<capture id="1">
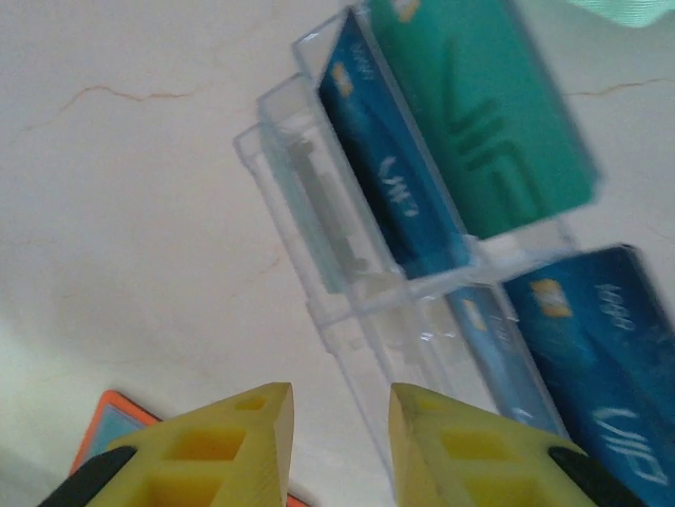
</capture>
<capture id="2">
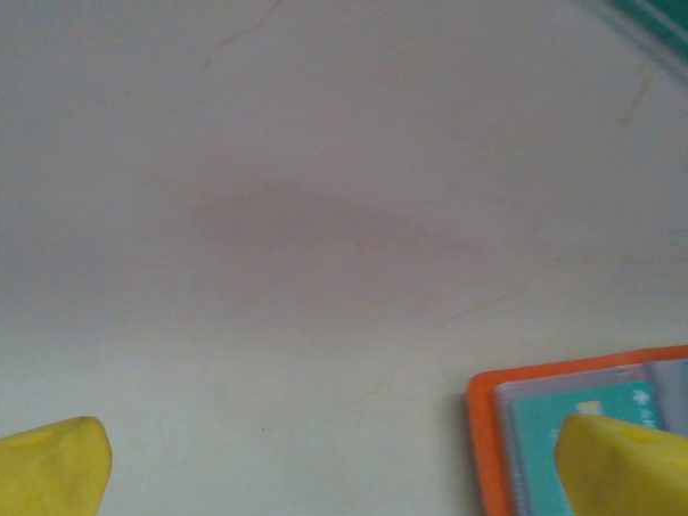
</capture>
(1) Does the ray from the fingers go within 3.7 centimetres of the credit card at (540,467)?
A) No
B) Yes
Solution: A
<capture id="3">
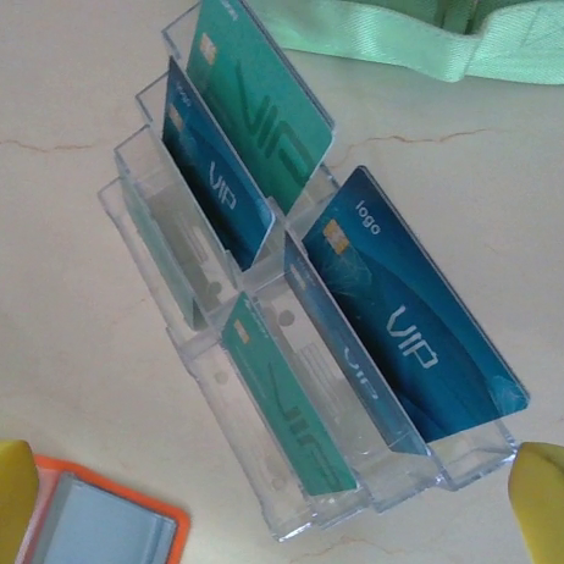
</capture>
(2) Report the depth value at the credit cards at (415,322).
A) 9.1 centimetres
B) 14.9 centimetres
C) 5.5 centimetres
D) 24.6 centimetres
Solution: B
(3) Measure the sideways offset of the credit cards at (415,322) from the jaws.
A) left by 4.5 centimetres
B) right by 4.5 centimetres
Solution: B
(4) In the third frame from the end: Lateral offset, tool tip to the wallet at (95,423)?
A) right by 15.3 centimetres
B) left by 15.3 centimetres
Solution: B
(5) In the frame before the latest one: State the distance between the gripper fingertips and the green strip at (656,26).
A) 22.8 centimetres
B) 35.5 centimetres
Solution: A
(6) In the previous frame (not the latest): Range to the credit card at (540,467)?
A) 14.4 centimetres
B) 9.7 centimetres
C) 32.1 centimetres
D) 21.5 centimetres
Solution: A
